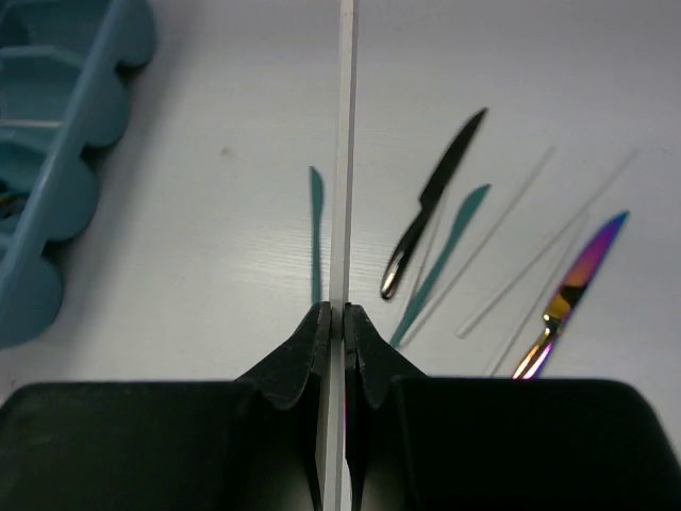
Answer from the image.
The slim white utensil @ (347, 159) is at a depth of 5.9 in.
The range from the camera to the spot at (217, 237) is 17.8 in.
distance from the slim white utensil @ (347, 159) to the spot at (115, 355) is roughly 15.9 in
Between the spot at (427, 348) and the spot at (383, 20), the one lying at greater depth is the spot at (383, 20).
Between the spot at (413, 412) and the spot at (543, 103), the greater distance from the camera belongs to the spot at (543, 103).
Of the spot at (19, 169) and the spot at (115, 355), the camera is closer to the spot at (115, 355).
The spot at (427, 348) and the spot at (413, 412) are 13.5 in apart.
